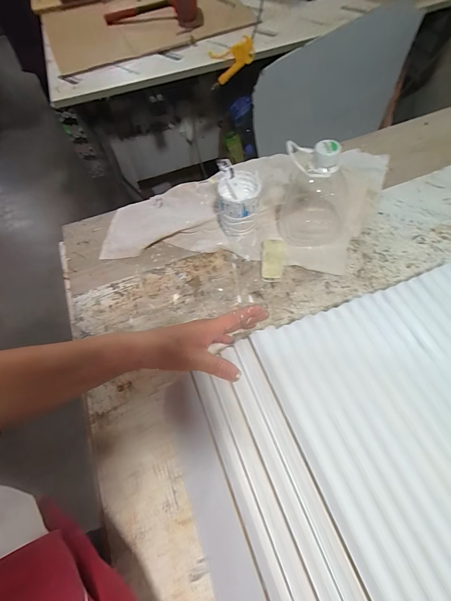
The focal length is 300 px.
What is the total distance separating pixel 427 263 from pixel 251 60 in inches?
30.54

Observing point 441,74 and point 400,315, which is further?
point 441,74

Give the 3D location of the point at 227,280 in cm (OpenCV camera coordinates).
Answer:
(0.3, -3.2, 46.7)

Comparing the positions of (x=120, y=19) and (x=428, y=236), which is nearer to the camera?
(x=428, y=236)

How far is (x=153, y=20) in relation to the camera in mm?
1011

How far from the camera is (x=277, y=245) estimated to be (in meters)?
0.470

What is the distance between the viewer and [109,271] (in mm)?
500

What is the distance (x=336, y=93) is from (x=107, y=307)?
1.092m

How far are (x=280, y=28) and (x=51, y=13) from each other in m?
0.943

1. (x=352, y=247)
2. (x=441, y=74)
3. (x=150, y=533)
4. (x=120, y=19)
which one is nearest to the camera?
(x=150, y=533)

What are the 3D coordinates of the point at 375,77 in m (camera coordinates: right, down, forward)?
(0.523, -0.775, 1.028)

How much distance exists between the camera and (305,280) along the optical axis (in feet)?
1.506

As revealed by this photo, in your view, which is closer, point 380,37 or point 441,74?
point 380,37

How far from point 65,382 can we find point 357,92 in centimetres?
128.3

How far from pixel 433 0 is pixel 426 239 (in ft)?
3.168

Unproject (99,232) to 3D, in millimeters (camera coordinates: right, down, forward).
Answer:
(-231, -125, 541)

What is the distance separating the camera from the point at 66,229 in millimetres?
547

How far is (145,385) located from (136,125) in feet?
4.071

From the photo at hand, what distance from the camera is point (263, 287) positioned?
45.8 cm

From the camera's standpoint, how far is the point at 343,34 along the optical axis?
83.2 cm

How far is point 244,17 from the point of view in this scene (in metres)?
0.904

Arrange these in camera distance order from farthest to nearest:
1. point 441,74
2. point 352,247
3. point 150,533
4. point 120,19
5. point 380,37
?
point 441,74 → point 120,19 → point 380,37 → point 352,247 → point 150,533

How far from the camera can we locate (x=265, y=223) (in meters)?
0.506
